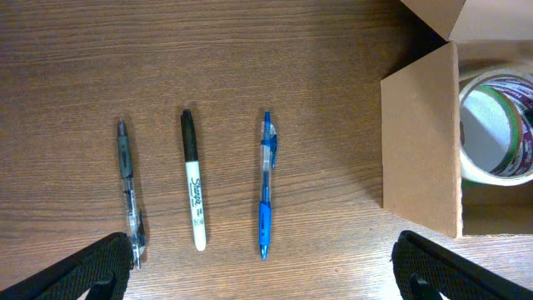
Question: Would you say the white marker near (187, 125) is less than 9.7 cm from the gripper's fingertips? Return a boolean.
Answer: false

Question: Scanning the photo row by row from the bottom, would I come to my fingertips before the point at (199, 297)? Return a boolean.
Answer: False.

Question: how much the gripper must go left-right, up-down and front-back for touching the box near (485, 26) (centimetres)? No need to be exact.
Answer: Your fingertips get to the box if you move the hand 15 cm to the right, 7 cm up and 13 cm forward.

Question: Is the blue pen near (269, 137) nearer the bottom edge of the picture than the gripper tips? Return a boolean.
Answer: False.

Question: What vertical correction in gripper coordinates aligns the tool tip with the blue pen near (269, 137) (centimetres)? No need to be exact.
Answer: The gripper's vertical error to the blue pen near (269, 137), expressed in its own frame, is 3 cm down.

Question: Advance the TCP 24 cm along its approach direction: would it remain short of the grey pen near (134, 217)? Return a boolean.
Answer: false

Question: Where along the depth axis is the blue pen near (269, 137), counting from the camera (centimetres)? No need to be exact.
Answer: In this image, the depth of the blue pen near (269, 137) is roughly 27 cm.

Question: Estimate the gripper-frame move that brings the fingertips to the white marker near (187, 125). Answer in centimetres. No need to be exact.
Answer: In the end effector's own frame, reaching the white marker near (187, 125) takes a move of 8 cm to the left, 2 cm down and 17 cm forward.

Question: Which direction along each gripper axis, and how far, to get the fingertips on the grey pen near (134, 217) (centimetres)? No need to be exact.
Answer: The hand-frame displacement from the fingertips to the grey pen near (134, 217) is 13 cm to the left, 10 cm down and 13 cm forward.

